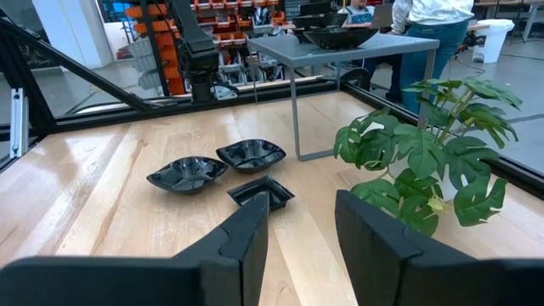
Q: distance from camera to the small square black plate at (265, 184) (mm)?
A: 360
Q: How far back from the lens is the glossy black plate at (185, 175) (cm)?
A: 37.9
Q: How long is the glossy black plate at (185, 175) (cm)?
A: 9.6
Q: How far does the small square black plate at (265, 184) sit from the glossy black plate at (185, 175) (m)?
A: 0.113
